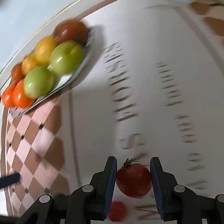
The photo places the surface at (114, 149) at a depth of 0.17 m.
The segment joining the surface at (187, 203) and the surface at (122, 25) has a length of 0.28 m.
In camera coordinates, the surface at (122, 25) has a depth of 0.24 m.
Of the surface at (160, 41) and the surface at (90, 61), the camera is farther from the surface at (90, 61).
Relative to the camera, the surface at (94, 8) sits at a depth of 0.32 m.
